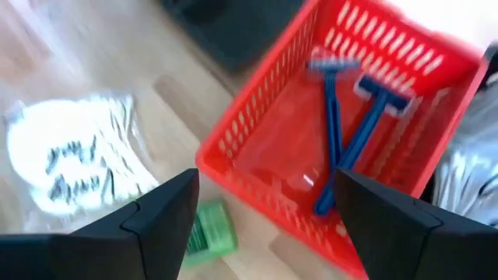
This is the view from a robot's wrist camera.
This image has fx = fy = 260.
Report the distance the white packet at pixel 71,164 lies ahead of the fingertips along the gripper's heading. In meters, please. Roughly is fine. 0.06 meters
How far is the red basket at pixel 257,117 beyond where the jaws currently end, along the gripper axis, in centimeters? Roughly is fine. 8 centimeters
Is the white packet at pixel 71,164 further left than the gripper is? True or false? True
